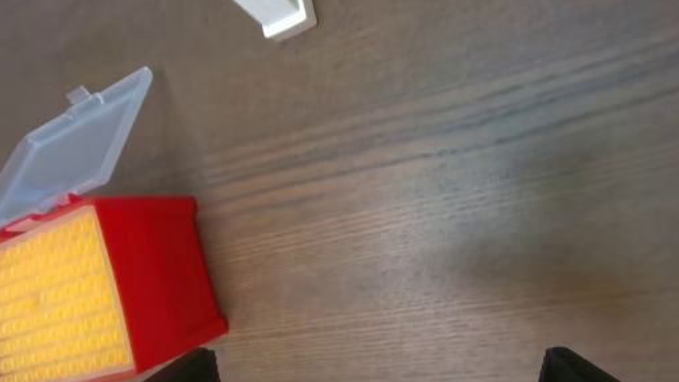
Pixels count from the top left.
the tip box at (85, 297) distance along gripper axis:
0.092 metres
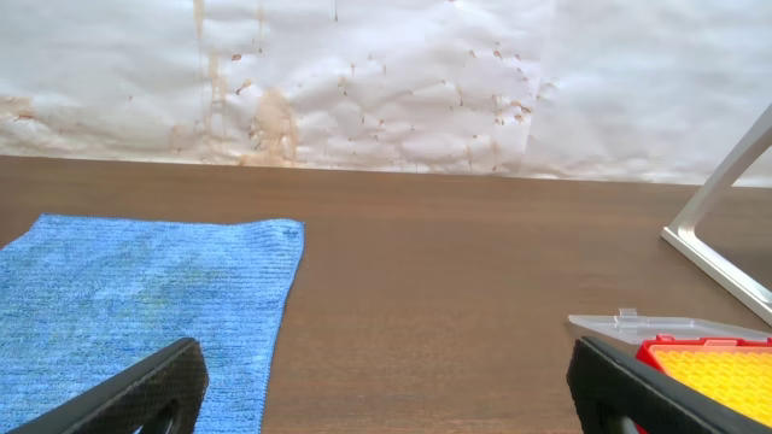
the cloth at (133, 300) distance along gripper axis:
0.189 metres
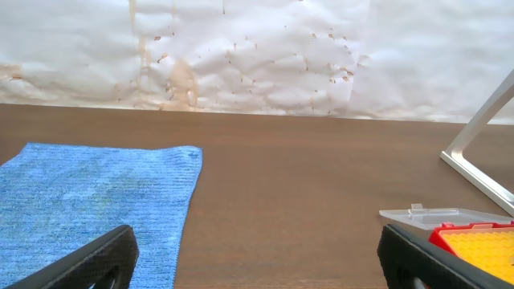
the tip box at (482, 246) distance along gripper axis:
0.122 metres
